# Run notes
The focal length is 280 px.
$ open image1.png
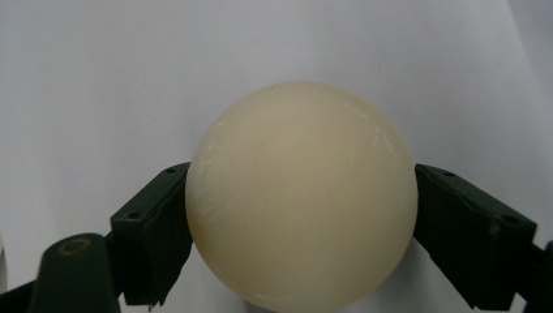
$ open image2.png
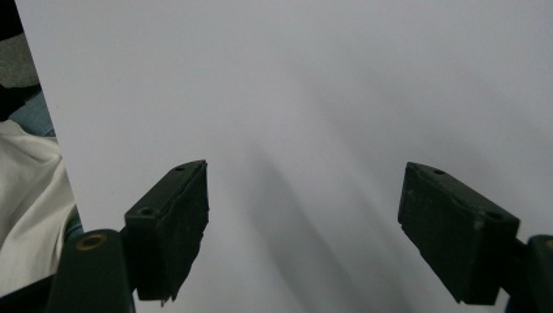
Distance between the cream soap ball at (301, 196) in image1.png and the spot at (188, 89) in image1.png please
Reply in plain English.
roughly 3.0 inches
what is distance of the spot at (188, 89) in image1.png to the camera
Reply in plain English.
Roughly 4.6 inches.
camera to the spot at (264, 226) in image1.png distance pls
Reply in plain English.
Depth: 2.5 inches.
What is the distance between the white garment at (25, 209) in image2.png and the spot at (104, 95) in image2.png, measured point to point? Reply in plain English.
Best guess: 5.6 inches.
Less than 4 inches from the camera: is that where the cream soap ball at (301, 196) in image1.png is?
yes
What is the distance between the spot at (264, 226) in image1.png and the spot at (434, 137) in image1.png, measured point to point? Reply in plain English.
About 3.1 inches apart.
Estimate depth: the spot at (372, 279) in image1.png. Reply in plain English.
It's about 2.6 inches away.
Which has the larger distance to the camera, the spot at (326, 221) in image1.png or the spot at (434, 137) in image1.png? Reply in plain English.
The spot at (434, 137) in image1.png is further.
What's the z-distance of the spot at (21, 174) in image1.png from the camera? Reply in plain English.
Somewhere near 4.8 inches.
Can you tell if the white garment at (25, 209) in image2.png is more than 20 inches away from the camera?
no
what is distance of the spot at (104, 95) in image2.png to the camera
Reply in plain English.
It's 7.2 inches away.
